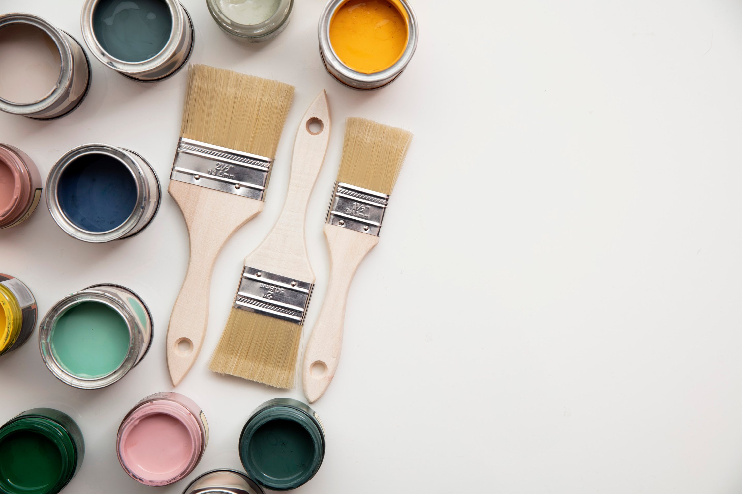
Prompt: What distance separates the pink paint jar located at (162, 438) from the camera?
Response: 336mm

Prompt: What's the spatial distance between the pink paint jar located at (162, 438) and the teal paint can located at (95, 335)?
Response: 75mm

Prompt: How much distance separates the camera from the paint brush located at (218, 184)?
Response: 346mm

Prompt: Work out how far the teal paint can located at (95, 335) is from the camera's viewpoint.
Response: 328mm

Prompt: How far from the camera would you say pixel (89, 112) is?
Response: 353mm

